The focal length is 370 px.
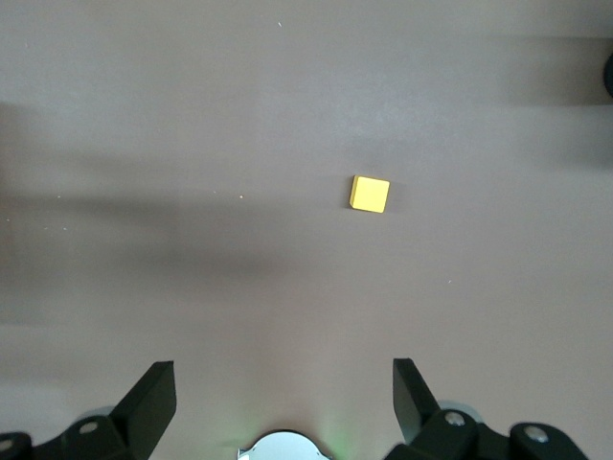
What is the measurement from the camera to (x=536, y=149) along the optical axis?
60.3 cm

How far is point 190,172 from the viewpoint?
617 millimetres

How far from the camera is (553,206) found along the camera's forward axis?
0.623 metres

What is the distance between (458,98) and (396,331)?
411 millimetres

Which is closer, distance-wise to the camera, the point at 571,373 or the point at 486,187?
the point at 486,187

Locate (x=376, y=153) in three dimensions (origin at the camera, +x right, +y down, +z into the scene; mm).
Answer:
(112, -127, 608)

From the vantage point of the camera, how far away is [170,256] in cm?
64.9

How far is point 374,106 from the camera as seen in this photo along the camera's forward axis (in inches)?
23.31

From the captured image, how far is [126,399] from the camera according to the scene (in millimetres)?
120

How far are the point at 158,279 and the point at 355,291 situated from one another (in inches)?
13.85

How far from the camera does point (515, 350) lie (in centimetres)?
68.1

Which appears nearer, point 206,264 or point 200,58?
point 200,58

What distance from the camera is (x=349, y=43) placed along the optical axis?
1.878 feet

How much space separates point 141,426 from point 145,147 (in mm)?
572

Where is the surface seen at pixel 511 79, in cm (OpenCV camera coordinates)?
(32.1, -24.1, 58.0)

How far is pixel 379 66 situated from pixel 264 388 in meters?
0.604

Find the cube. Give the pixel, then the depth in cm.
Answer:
[371,195], 57.9 cm

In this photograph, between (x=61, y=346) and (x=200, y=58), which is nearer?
(x=200, y=58)
